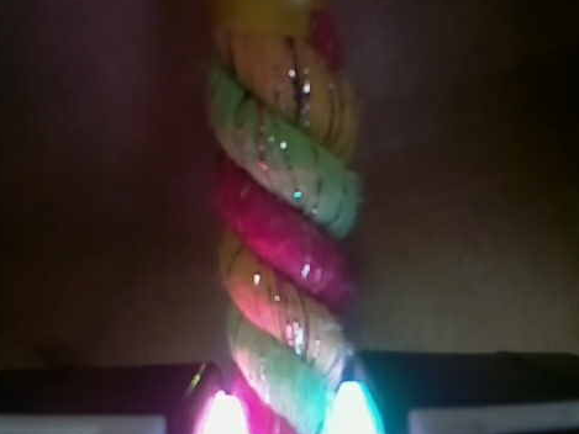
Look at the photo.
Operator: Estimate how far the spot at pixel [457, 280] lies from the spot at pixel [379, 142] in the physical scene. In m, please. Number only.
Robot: 0.03
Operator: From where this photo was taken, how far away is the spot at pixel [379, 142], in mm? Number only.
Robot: 81
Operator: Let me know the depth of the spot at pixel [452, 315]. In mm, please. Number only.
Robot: 82
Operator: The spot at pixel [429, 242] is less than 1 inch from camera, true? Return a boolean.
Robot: False
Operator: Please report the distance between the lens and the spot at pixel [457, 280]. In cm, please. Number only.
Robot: 8
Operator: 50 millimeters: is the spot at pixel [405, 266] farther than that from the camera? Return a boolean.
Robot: True
